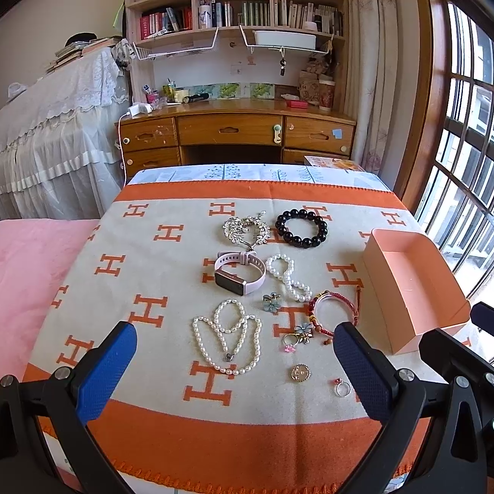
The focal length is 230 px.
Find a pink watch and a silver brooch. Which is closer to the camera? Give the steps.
Pink watch: pixel (226, 280), depth ~ 28.0 cm
Silver brooch: pixel (234, 228), depth ~ 37.4 cm
Compare the depths: 28.0 < 37.4
Answer: pink watch
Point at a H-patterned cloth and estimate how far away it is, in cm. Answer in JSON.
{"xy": [179, 424], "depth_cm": 17.6}
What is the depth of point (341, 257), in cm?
32.4
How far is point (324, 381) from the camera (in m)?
0.201
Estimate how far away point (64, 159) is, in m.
0.984
